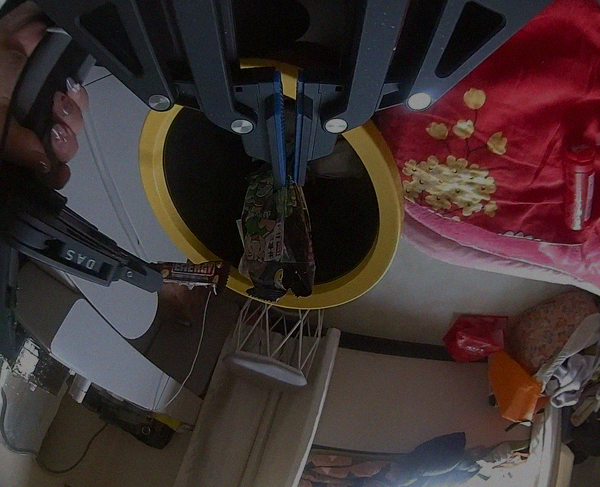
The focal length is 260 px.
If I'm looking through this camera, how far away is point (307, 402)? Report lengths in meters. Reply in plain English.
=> It's 0.938m away.
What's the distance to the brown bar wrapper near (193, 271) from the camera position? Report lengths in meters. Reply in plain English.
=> The brown bar wrapper near (193, 271) sits about 0.216m away.
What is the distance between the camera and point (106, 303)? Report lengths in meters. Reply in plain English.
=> It's roughly 0.447m from the lens.
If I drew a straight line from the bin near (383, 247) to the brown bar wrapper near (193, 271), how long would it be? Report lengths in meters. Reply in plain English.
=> Somewhere around 0.163m.
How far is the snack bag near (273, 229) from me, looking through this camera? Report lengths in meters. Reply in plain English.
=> The snack bag near (273, 229) sits about 0.136m away.
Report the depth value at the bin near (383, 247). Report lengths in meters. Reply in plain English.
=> 0.208m or so.
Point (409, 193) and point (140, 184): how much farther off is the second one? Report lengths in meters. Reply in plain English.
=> by 0.265m
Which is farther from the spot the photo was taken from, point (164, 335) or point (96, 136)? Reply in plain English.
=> The farther one is point (164, 335).
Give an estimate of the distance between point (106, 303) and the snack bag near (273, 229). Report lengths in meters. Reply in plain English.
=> Close to 0.525m.
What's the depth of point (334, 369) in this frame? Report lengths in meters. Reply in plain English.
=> It's roughly 1.242m from the lens.
